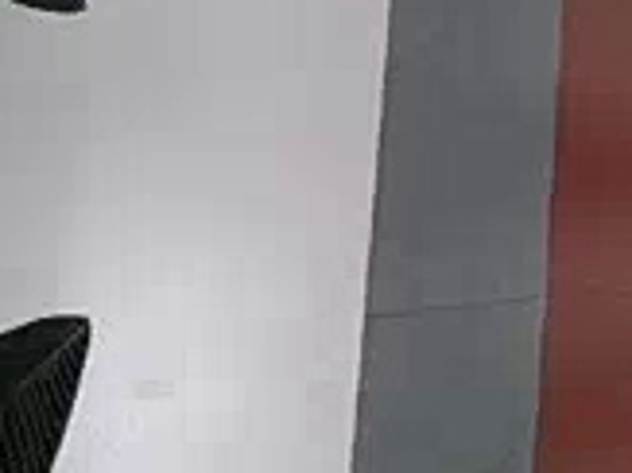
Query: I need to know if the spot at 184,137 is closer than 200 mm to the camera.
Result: No.
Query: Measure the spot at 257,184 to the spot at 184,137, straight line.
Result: That's roughly 42 mm.
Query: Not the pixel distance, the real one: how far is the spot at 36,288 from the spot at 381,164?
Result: Straight line: 1362 mm.
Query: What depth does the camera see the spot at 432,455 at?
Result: It's about 1825 mm away.
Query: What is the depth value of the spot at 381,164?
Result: It's 1633 mm away.
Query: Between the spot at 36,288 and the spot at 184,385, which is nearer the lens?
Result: The spot at 36,288 is nearer.
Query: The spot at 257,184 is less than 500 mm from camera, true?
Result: Yes.
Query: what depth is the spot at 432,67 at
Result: The depth is 1717 mm.
